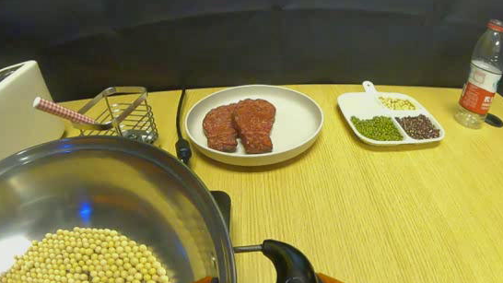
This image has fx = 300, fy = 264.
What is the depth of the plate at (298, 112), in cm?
45.4
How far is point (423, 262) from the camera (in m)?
0.254
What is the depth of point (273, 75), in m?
0.575
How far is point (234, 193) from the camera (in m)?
0.355
